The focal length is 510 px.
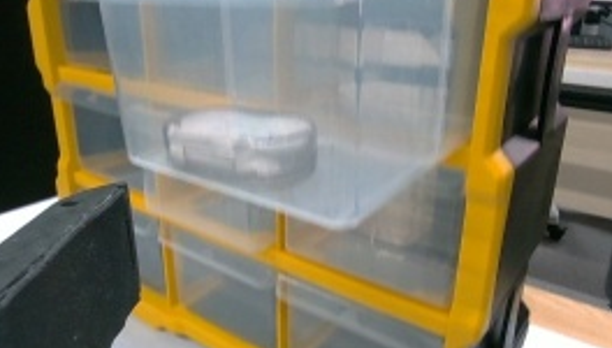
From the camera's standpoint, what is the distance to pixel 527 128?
0.277 meters

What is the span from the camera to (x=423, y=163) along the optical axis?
0.671ft

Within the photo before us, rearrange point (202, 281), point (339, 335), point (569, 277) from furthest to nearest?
point (569, 277)
point (202, 281)
point (339, 335)

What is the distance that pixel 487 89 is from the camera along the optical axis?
21.1 cm

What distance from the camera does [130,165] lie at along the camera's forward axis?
405mm

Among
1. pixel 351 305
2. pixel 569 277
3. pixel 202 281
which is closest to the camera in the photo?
pixel 351 305

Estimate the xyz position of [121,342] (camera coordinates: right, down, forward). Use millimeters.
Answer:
(-153, 140, 425)

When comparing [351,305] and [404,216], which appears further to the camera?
[351,305]

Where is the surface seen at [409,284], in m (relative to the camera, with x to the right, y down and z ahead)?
(0.057, 0.060, 0.275)

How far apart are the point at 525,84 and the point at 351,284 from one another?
5.66 inches

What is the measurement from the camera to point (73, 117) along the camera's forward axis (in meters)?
0.443

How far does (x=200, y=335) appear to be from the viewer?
40.3 cm

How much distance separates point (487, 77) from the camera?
210 mm

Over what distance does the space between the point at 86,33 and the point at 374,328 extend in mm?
319

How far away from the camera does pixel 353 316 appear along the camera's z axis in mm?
293

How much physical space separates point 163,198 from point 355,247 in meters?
0.164

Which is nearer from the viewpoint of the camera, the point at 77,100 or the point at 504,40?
the point at 504,40

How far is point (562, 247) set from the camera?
6.096 ft

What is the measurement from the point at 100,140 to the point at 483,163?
1.057 feet

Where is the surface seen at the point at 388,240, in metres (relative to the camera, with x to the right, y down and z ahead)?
(0.046, 0.036, 0.278)

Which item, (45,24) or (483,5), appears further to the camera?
(45,24)

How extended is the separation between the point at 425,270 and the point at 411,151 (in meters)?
0.090

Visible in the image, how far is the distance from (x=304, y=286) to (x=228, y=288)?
0.300ft
